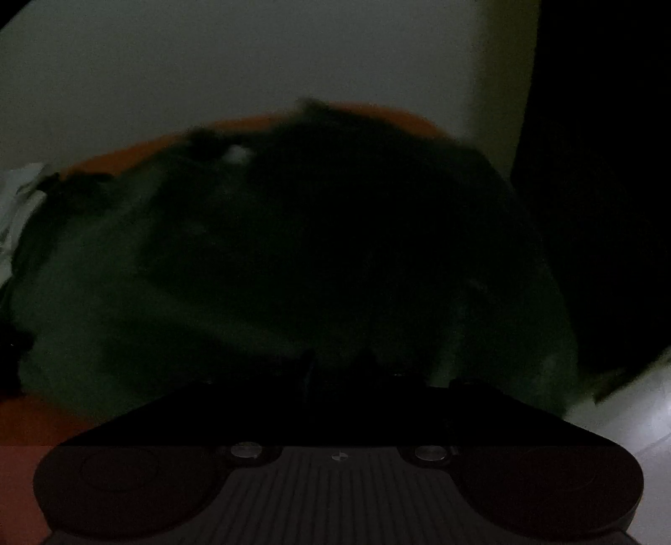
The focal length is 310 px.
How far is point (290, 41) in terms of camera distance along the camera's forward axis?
1.634 feet

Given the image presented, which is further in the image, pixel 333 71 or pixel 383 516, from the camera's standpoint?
pixel 333 71

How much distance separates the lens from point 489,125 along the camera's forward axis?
0.65m

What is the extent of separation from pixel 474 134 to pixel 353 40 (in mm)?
385

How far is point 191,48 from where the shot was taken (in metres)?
0.48

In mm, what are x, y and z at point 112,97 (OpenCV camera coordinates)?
(-592, -494, 519)

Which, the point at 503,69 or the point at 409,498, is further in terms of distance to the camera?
the point at 503,69

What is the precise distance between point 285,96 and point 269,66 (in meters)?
0.09

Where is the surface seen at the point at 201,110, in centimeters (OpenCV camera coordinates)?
(-33.7, -42.7, 60.0)

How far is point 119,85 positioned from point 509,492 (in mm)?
927

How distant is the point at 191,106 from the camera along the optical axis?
1.930ft

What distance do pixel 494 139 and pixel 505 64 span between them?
0.22 metres

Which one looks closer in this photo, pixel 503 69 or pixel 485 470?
pixel 485 470

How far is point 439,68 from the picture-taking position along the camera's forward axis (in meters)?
0.55

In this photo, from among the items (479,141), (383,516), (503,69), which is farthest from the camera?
(479,141)

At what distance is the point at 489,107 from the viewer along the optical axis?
2.011 ft

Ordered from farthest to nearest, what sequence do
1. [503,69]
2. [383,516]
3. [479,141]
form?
1. [479,141]
2. [503,69]
3. [383,516]

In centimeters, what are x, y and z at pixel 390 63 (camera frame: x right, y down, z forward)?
(10.7, -49.6, 54.7)

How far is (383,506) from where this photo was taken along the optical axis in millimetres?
43

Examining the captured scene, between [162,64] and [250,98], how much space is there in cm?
25.1

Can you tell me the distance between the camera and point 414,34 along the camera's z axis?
0.49 metres

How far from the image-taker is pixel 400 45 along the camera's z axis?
20.02 inches

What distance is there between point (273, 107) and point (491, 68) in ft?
1.73
